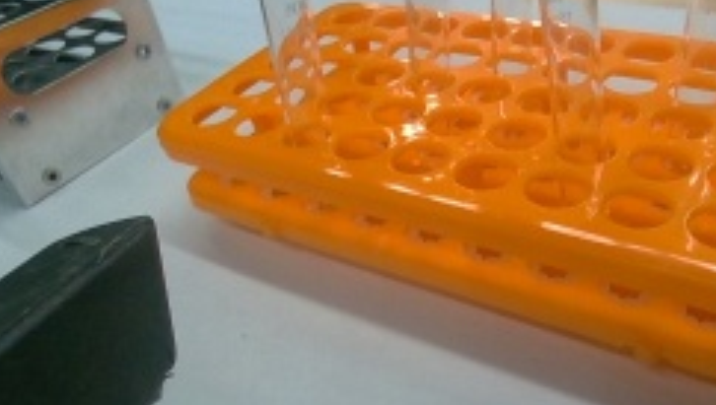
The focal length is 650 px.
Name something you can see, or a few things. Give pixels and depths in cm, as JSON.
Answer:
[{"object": "orange rack", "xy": [637, 184], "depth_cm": 17.0}]

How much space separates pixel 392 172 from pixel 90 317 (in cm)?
13.1

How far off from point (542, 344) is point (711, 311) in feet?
0.18

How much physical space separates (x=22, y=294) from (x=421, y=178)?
0.13m

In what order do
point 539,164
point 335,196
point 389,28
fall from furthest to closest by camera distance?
1. point 389,28
2. point 335,196
3. point 539,164

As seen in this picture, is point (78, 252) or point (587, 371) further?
point (587, 371)

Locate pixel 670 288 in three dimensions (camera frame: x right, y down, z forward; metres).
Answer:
(0.078, 0.021, 0.151)

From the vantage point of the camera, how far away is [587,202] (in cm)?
16.9

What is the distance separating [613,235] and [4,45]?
259mm

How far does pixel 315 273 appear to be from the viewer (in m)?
0.24

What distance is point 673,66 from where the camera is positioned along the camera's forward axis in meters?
0.22

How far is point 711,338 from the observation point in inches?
5.99

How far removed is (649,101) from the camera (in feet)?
0.66

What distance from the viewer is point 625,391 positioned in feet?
0.57

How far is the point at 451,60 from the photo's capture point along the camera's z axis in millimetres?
253

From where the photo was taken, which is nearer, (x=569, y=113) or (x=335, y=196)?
(x=569, y=113)

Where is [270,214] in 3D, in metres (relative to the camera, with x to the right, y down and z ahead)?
(-0.030, 0.005, 0.236)

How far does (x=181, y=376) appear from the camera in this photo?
8.34 inches
